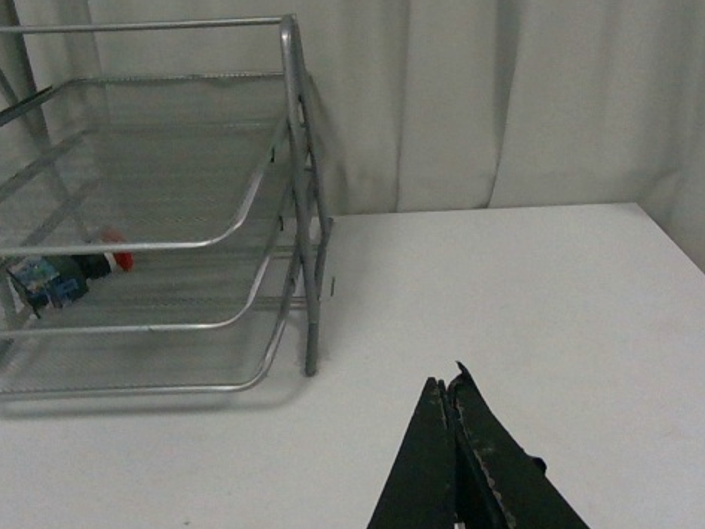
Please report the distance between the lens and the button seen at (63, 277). From where the picture was taken, the button seen at (63, 277) is about 0.442 meters away.
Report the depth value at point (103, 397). From the lens, point (103, 397) is about 0.455 meters away.
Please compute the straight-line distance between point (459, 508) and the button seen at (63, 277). Going straight from point (459, 508) to the button seen at (63, 277) covers 0.425 meters.
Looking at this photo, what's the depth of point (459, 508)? The camera sees point (459, 508) at a depth of 0.083 meters.
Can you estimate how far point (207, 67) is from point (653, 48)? Point (207, 67) lies at a distance from point (653, 48) of about 0.482 meters.
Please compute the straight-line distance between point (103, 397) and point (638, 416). The estimated distance from point (638, 416) to point (103, 397) is 0.408 meters.
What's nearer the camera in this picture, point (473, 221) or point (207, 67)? Comparing how far point (473, 221) and point (207, 67) are from the camera, the nearer is point (207, 67).
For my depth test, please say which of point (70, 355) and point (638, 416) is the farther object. From the camera's viewpoint, the farther of point (70, 355) and point (638, 416) is point (70, 355).
